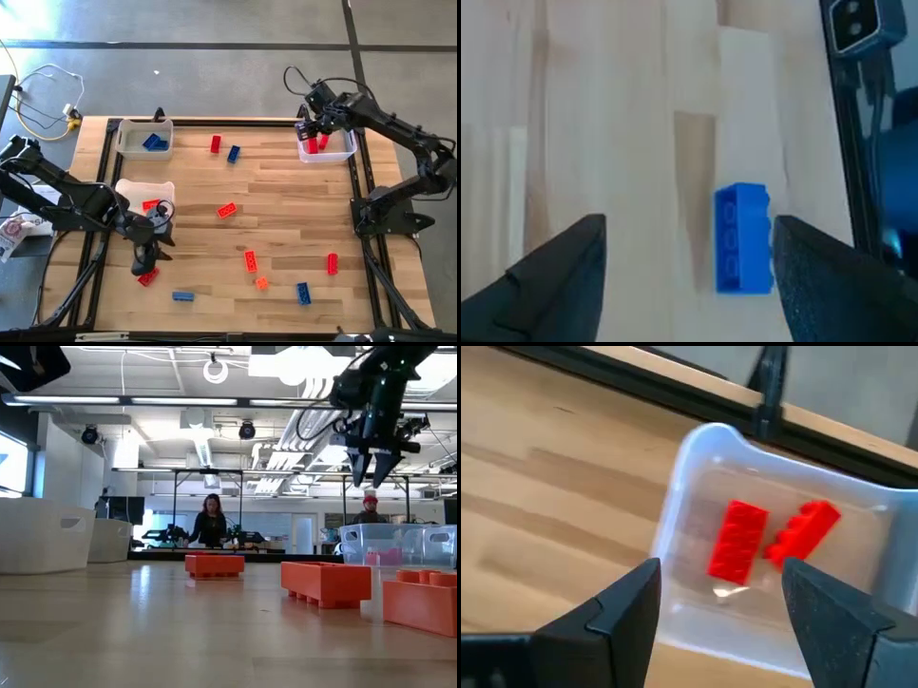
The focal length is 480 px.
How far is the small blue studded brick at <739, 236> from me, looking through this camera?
Approx. 283 mm
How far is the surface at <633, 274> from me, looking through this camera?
Approx. 284 mm
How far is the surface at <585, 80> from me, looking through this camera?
Approx. 300 mm
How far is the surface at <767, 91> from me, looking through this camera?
Approx. 353 mm
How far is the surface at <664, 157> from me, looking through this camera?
Approx. 309 mm
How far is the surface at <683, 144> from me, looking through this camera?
Approx. 317 mm
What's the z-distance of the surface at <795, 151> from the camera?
Approx. 350 mm
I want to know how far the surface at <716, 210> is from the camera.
Approx. 312 mm
